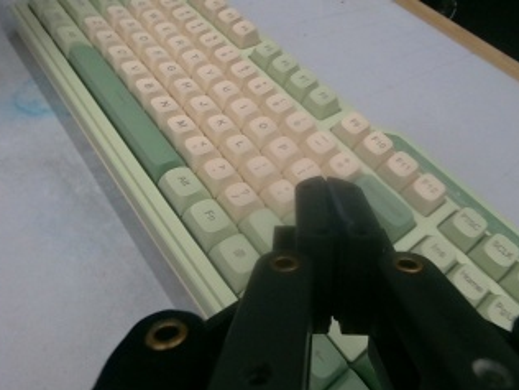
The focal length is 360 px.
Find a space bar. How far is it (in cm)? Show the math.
Location: (155, 153)
Opposite edges: (109, 119), (136, 100)
Size in pixels = sqrt((136 - 109)**2 + (119 - 100)**2) = 33 px
Actual size ~ 1.8 cm
Depth = focal length * actual size / size in pixels = 360 * 1.8 / 33 = 19.6 cm
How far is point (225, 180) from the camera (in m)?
0.176
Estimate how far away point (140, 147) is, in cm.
18.1
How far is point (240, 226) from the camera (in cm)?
16.6
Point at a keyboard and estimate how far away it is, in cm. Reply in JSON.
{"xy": [214, 124], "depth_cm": 19.8}
